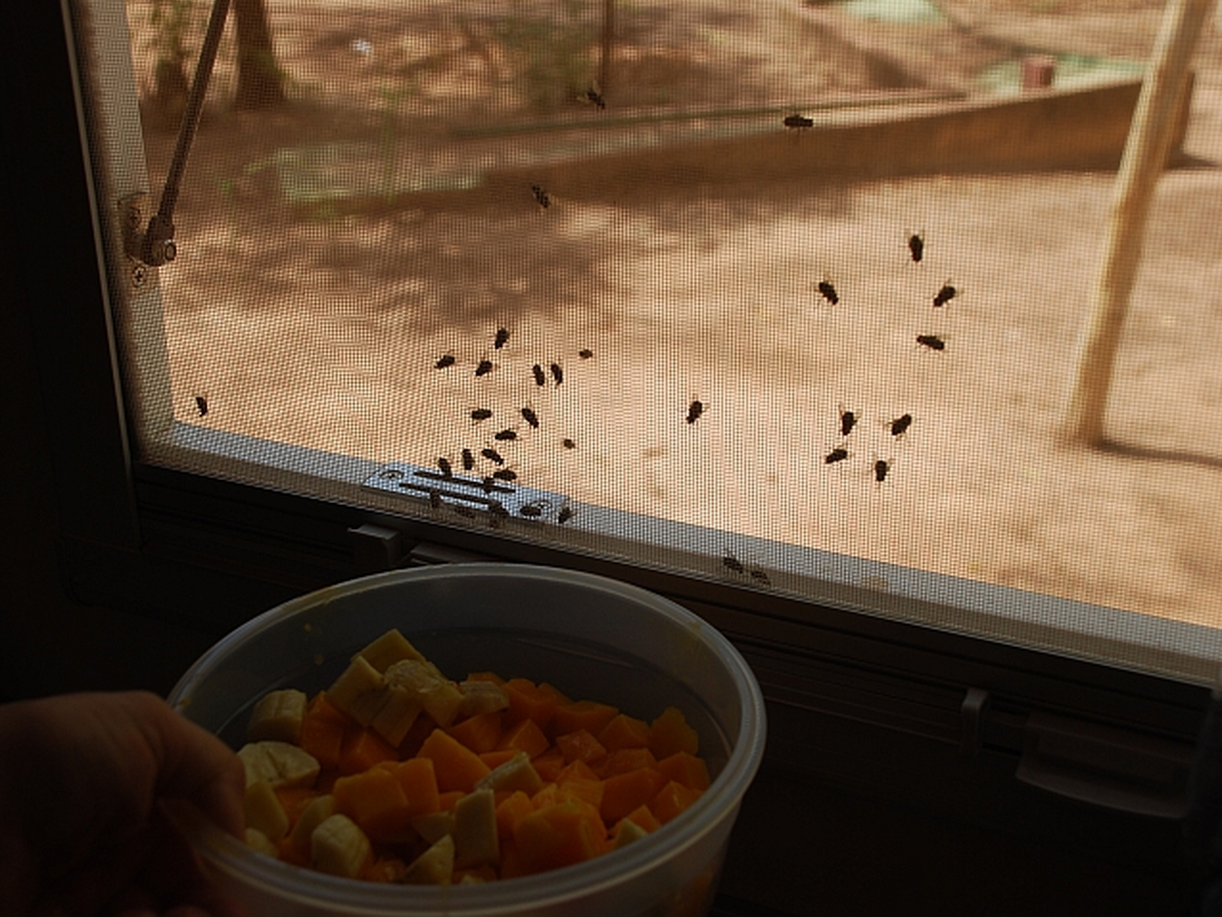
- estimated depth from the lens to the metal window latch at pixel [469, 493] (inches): 27.1
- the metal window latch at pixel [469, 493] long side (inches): 3.0
